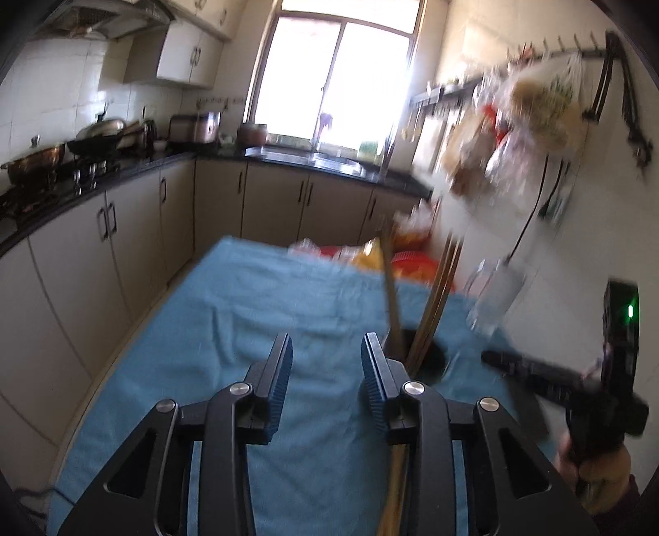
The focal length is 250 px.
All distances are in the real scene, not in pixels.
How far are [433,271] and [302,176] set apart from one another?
2.873 feet

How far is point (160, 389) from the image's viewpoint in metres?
0.232

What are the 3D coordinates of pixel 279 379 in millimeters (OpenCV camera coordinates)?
(-18, 39, 88)

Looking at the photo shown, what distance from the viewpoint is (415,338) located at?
0.282 meters

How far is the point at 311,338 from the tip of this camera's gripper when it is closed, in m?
0.255

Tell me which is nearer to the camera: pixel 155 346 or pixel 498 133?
pixel 155 346

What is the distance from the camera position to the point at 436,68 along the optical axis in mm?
1318

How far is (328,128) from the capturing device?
154.0 centimetres

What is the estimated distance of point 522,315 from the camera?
0.557 metres

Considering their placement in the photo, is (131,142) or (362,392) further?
(131,142)

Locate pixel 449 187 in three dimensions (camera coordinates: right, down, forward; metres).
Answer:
(0.537, -0.383, 0.976)

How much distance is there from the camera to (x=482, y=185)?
2.689 ft

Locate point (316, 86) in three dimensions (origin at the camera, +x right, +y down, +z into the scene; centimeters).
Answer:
(-9.2, -146.0, 157.7)

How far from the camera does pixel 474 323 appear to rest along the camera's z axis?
49.9 cm

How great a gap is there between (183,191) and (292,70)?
1281mm

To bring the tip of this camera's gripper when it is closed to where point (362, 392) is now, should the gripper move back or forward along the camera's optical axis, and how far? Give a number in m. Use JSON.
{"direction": "forward", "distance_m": 0.172}

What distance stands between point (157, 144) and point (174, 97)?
615mm

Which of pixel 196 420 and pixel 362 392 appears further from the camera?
pixel 362 392

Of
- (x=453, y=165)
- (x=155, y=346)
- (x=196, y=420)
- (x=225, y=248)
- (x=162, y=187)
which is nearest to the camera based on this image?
(x=196, y=420)

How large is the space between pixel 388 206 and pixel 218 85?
1641 millimetres

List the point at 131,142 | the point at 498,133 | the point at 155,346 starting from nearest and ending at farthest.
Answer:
the point at 155,346 < the point at 498,133 < the point at 131,142

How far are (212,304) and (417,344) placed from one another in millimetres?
311

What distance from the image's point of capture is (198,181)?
4.463ft

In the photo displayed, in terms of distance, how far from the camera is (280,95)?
5.322 feet

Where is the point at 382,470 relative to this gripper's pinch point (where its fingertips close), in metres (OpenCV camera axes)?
(0.061, 0.187, 0.088)

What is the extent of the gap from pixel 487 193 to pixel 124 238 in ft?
4.982

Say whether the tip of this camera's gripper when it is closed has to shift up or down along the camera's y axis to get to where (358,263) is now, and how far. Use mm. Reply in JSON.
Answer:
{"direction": "up", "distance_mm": 73}
